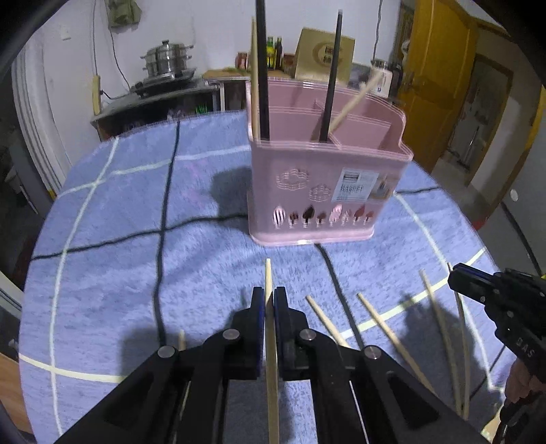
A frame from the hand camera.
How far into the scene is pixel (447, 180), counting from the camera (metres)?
It's roughly 1.818 m from the lens.
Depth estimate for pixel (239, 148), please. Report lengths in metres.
Around 0.329 m.
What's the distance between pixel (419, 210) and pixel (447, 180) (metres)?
Roughly 2.569 m in a straight line.
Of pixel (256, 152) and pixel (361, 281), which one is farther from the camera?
That would be pixel (361, 281).
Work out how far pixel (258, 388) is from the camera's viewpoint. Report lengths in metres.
Depth: 0.129 m.
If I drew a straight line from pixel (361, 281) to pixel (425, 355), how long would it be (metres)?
That's roughly 0.109 m.
